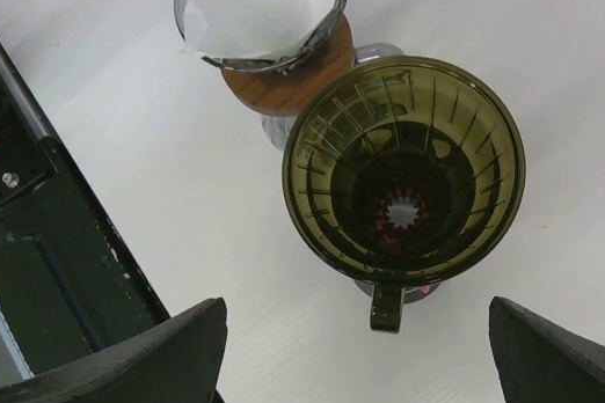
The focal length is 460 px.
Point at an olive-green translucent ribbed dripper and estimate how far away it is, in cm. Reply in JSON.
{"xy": [405, 162], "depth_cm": 26.1}
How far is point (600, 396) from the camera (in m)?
0.080
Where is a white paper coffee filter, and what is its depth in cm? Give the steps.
Pixel: (240, 15)
Edges: (183, 16), (323, 16)
Apparent size = 323 - 183 = 140 px
Actual size ≈ 7.8 cm
Distance from the camera = focal length · actual size / apparent size = 460 · 7.8 / 140 = 25.6 cm
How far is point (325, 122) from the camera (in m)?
0.218
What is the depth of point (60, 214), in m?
0.435
